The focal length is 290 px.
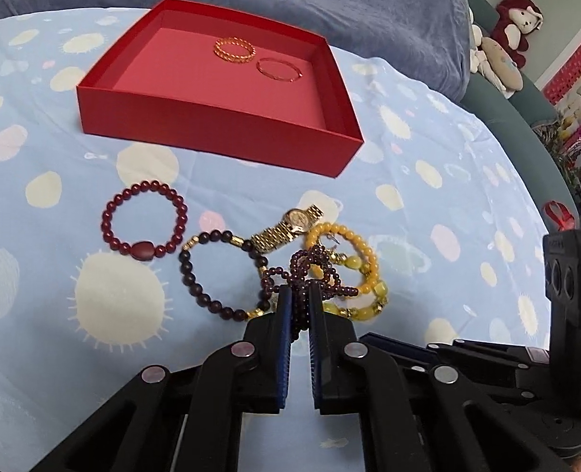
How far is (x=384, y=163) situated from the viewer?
0.32 m

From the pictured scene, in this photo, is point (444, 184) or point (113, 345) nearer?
point (113, 345)

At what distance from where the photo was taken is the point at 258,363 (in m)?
0.08

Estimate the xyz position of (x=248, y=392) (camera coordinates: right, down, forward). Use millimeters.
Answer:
(-11, 41, 68)

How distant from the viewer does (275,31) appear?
1.096ft

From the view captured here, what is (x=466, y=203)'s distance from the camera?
0.35 meters

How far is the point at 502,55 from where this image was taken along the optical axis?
1.23 meters

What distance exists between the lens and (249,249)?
0.660ft

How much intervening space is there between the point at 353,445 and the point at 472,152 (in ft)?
1.68

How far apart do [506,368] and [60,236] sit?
292 mm

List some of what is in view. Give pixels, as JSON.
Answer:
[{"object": "coiled purple bead strand", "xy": [299, 276]}, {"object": "spotted blue cloth", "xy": [37, 288]}, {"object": "dark red bead bracelet", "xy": [145, 221]}, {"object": "orange-yellow bead bracelet", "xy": [343, 254]}]

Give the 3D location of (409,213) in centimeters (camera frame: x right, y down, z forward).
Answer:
(12.5, -2.3, 28.8)

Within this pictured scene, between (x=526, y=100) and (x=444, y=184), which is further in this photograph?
(x=526, y=100)

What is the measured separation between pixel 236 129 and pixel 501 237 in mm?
386

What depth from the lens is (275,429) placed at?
14.9 cm

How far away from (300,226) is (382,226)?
0.09 m

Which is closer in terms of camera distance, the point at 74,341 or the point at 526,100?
the point at 74,341

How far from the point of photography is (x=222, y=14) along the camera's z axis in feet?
0.99
